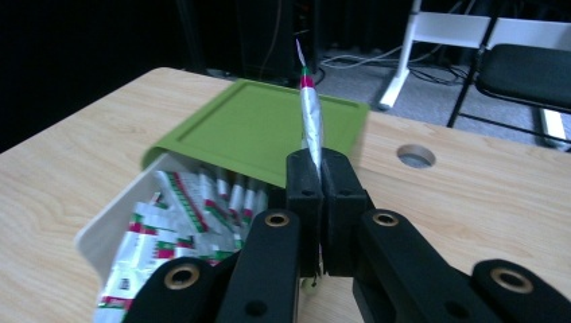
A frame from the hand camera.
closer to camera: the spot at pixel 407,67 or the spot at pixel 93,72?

The spot at pixel 93,72.

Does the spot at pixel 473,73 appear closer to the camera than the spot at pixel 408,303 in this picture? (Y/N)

N.

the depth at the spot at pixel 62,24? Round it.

98 centimeters.

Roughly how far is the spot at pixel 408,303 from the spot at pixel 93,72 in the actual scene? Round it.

135 centimeters.

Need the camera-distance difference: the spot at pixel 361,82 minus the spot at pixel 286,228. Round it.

167 centimeters.

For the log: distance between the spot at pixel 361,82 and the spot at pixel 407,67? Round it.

36 centimeters.

